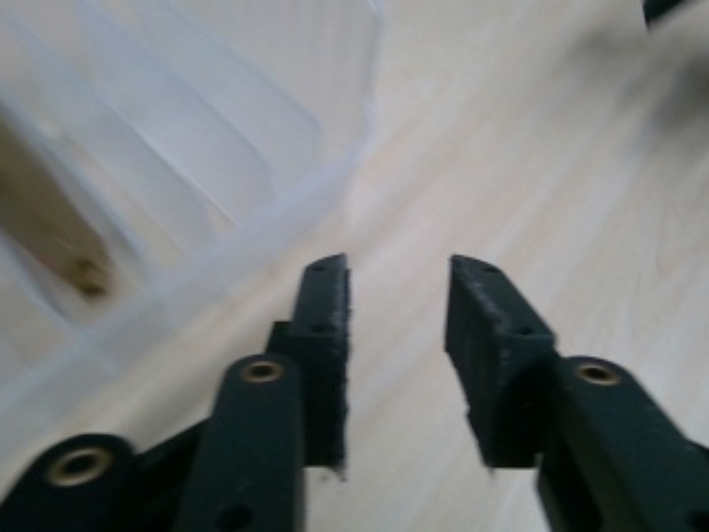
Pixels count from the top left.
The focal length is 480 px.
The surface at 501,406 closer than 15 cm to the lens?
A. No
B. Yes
B. Yes

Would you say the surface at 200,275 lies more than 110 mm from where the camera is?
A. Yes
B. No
A. Yes

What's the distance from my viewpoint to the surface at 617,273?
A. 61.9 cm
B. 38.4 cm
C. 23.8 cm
C. 23.8 cm

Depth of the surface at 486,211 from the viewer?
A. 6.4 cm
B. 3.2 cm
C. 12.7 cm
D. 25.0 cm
D. 25.0 cm

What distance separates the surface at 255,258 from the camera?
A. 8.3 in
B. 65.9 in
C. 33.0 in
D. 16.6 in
A. 8.3 in

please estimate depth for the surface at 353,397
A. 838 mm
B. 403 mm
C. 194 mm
C. 194 mm

